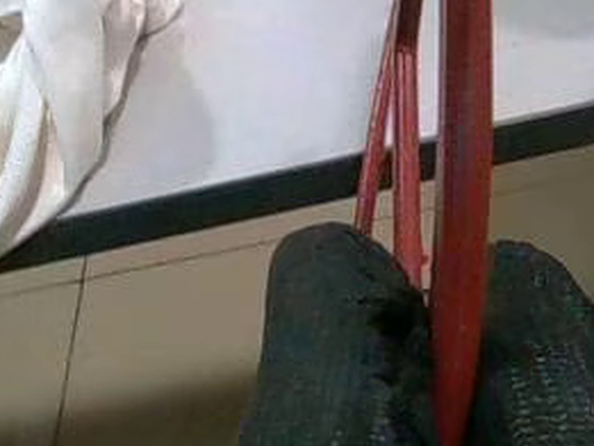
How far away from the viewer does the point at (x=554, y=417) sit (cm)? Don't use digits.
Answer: Six centimetres.
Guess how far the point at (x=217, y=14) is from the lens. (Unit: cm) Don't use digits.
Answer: Thirty-four centimetres.
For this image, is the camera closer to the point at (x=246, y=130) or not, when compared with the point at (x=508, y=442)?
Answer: Nope.
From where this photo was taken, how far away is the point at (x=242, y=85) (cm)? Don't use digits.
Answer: Thirty centimetres.
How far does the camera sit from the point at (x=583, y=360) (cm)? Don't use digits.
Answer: Seven centimetres.
